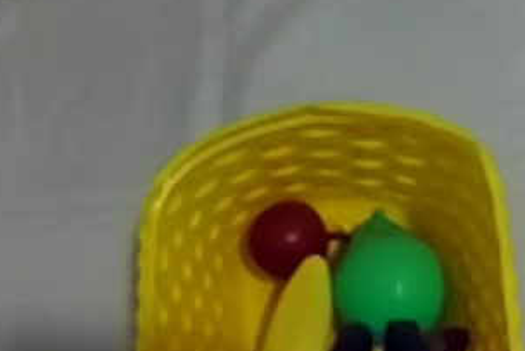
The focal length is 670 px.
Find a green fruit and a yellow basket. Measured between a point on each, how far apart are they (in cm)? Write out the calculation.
Green fruit: pixel (387, 284), depth: about 36.3 cm
Yellow basket: pixel (358, 158), depth: about 40.0 cm
Gap across the image: about 7.0 cm
Depth gap = 40.0 - 36.3 = 3.7 cm
Total distance = sqrt(gap across the image^2 + depth gap^2) = sqrt(7.0^2 + 3.7^2) = 7.9 cm
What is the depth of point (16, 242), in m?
0.468
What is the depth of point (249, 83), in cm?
49.7
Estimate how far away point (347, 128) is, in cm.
37.3
